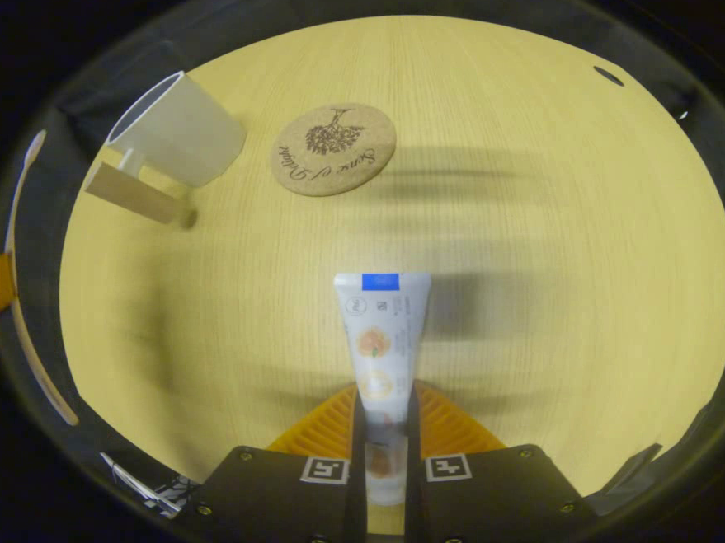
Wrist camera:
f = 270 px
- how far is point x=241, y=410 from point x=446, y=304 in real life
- About 162 millimeters.
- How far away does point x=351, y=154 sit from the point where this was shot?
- About 158 millimeters.
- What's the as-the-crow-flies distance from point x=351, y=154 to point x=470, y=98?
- About 117 millimeters.
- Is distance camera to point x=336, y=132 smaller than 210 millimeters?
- Yes.
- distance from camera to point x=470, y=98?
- About 157 millimeters.
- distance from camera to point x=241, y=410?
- About 150 millimeters.
